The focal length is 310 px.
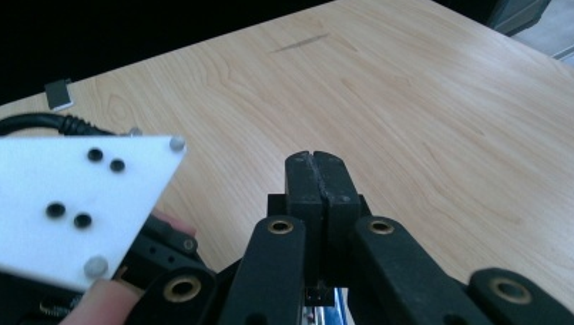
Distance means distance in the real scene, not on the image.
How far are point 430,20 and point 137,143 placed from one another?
458 millimetres

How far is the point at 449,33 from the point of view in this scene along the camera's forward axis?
1.356 ft

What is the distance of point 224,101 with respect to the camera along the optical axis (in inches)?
12.85

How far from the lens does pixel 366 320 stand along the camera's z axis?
0.068 m

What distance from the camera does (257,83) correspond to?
34.6cm

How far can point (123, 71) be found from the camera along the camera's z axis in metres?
0.359

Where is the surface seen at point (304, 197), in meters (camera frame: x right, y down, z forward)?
(0.004, 0.009, 0.080)

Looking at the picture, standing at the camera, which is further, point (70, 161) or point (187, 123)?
point (187, 123)

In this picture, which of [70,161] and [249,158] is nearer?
[70,161]

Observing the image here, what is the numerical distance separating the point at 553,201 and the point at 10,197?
0.335 m

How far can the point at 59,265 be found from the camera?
78mm

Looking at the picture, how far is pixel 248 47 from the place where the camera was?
15.41 inches

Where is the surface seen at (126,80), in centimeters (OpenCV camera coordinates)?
(-18.2, -9.3, 34.9)

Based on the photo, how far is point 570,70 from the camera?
36.0 cm

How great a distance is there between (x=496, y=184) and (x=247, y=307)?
0.917 feet

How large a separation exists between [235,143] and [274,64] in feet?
0.425

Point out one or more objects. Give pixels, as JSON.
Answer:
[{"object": "stapler", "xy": [335, 318]}]

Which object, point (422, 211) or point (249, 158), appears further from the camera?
point (249, 158)
